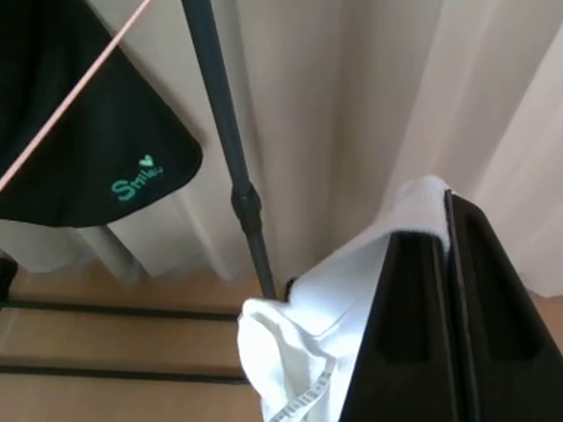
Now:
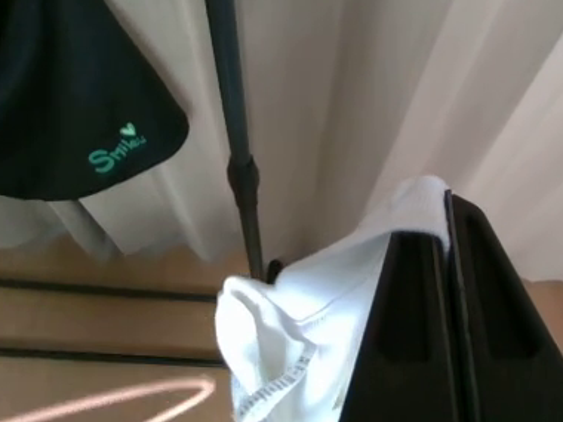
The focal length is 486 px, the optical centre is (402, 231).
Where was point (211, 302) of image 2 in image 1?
[232, 322]
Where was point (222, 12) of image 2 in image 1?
[210, 61]
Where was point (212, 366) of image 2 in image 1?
[236, 383]
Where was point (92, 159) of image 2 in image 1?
[115, 188]
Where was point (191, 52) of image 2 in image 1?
[204, 88]
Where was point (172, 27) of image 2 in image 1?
[185, 66]
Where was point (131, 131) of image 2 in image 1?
[149, 161]
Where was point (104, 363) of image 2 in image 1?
[133, 380]
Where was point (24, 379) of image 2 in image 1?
[60, 396]
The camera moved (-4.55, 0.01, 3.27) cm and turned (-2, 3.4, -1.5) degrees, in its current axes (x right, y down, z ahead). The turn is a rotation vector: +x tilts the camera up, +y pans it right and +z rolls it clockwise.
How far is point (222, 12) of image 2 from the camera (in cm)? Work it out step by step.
In image 1: (210, 61)
Lens distortion: small
Corrected for the turn = (210, 61) rotated by (2, -3.4, 1.5) degrees = (178, 31)
Disparity in x = 178 − 222 = -44 px
Pixels from centre = 178 − 402 = -224 px
Depth = (focal length × move right − pixels from centre × move ahead) / disparity = (486 × (-4.55) − (-224) × 3.27) / (-44) = (-2211.3 − (-732.48)) / (-44) = -1478.82 / (-44) = 33.6 cm
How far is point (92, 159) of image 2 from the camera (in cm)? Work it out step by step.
In image 1: (115, 188)
Lens distortion: small
Corrected for the turn = (115, 188) rotated by (2, -3.4, 1.5) degrees = (75, 161)
Disparity in x = 75 − 92 = -17 px
Pixels from centre = 75 − 402 = -327 px
Depth = (focal length × move right − pixels from centre × move ahead) / disparity = (486 × (-4.55) − (-327) × 3.27) / (-17) = (-2211.3 − (-1069.29)) / (-17) = -1142.01 / (-17) = 67.2 cm
